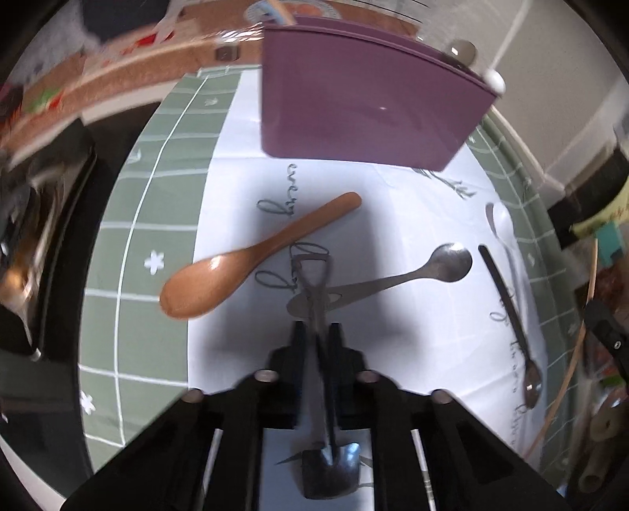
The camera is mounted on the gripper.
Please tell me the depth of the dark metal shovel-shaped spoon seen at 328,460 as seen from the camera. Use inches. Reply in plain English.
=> Looks like 3.9 inches.
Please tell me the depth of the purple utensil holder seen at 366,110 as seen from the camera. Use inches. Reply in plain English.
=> Looks like 5.4 inches.
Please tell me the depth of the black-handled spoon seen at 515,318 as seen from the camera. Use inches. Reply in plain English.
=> Looks like 6.1 inches.
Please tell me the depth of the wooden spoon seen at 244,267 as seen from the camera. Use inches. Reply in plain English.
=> Looks like 5.3 inches.
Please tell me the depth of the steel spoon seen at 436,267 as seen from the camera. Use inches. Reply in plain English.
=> Looks like 6.3 inches.
